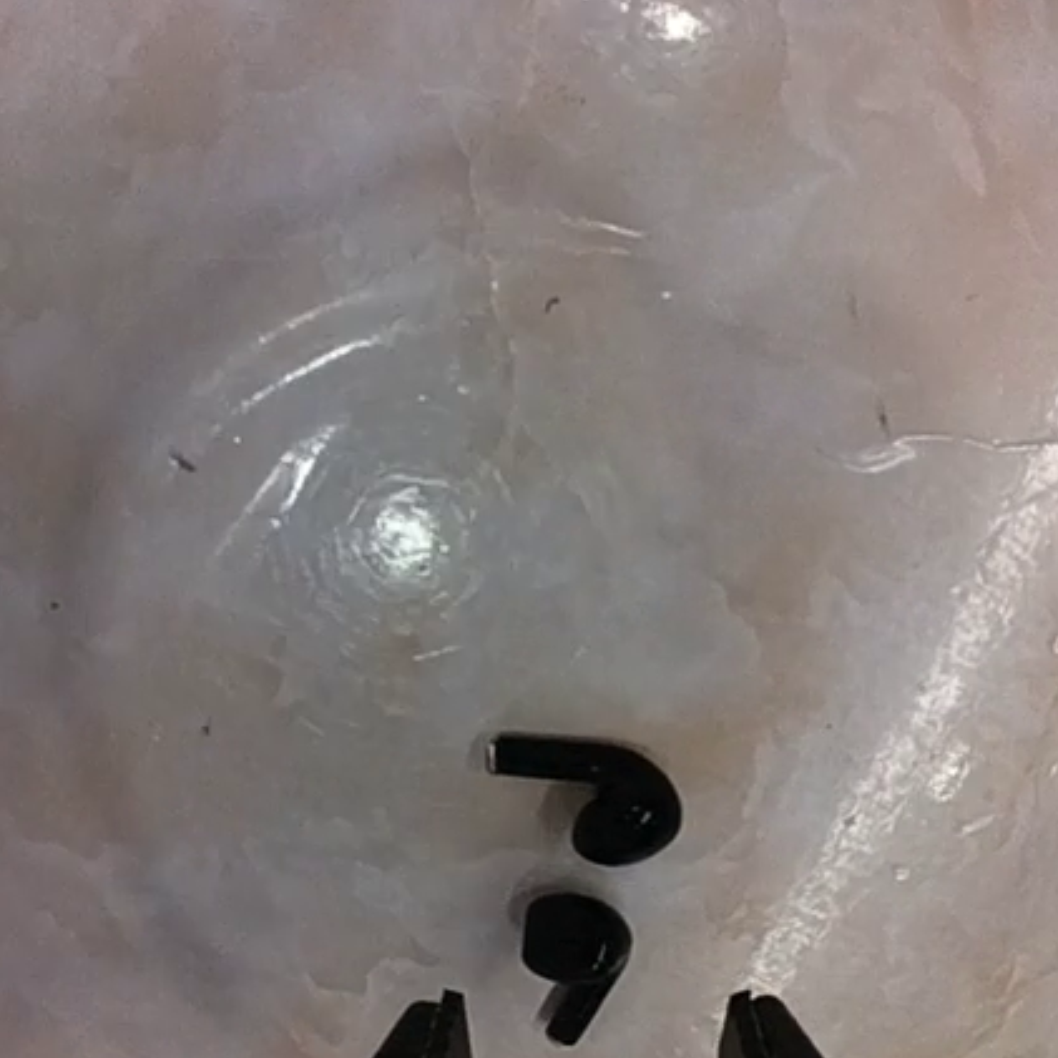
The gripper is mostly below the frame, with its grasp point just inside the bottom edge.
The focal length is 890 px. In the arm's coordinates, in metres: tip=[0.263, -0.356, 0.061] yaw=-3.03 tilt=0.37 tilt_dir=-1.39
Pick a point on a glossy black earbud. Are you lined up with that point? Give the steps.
Glossy black earbud: at (627, 823)
Where the gripper would land: (599, 876)
Gap right in the picture: about 0.005 m
Gap up in the picture: about 0.012 m
Picture right, in the arm's axes = (cos(yaw), sin(yaw)) = (cos(-3.03), sin(-3.03)) = (-0.994, -0.111)
Picture up, in the arm's axes = (-sin(yaw), cos(yaw)) = (0.111, -0.994)
Move = gap right * picture right + gap up * picture up = 0.005 * (-0.994, -0.111) + 0.012 * (0.111, -0.994) = (-0.004, -0.012) m
Goal = tip + move = (0.263, -0.356) + (-0.004, -0.012) = (0.259, -0.368) m
Distance to move = sqrt((-0.004)^2 + (-0.012)^2) = 0.013 m
Lined up (within 0.02 m)? 0.013 < 0.02, so yes
